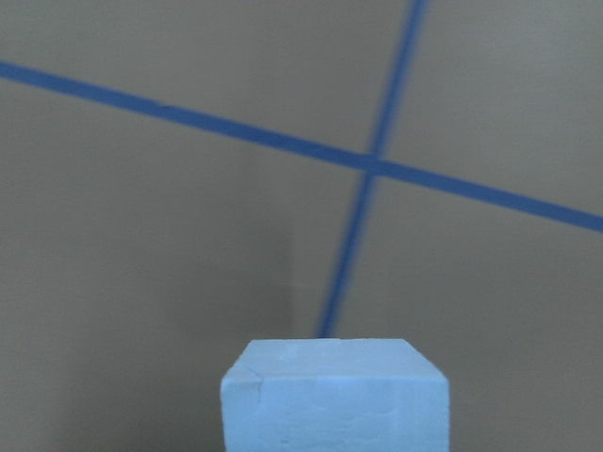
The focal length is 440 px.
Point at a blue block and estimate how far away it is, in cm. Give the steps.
Position in the image: (304, 395)
Endpoints: (221, 395), (448, 395)
Size in the image = 448 - 221 = 227 px
Physical size ≈ 6.6 cm
Depth = focal length * physical size / size in the image = 440 * 6.6 / 227 = 12.8 cm
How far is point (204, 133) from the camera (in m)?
0.268
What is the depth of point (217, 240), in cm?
26.2
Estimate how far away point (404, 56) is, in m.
0.279
